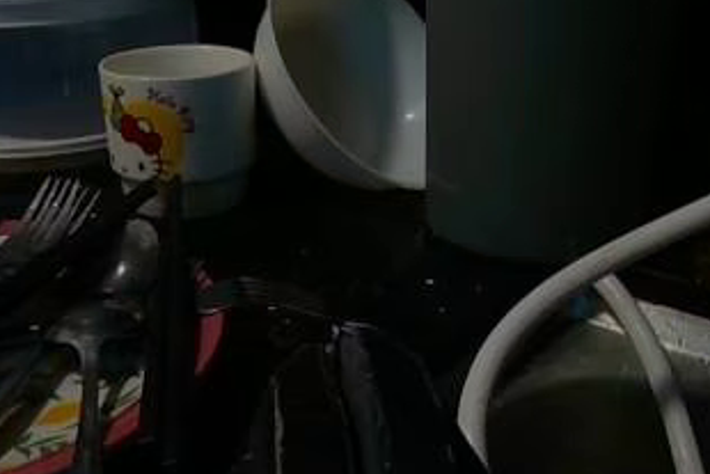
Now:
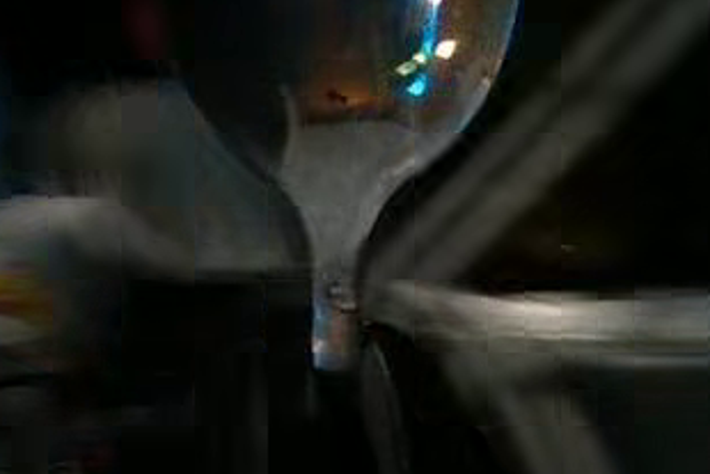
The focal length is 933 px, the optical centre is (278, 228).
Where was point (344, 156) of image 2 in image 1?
moved
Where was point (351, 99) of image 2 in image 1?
moved
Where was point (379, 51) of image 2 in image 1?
moved
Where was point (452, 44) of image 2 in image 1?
moved
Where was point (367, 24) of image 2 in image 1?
moved
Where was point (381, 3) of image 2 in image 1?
moved
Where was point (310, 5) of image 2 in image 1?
moved
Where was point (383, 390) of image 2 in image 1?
on the gripper
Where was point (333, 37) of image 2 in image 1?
moved
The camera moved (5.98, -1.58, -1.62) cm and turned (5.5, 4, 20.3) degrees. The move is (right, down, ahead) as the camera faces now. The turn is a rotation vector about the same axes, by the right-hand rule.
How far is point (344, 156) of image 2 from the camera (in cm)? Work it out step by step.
Match in image 1: it moved, so can't triangulate
Depth by eye ≈ 11.8 cm
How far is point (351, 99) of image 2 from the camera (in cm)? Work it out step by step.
Match in image 1: it moved, so can't triangulate
Depth by eye ≈ 11.8 cm
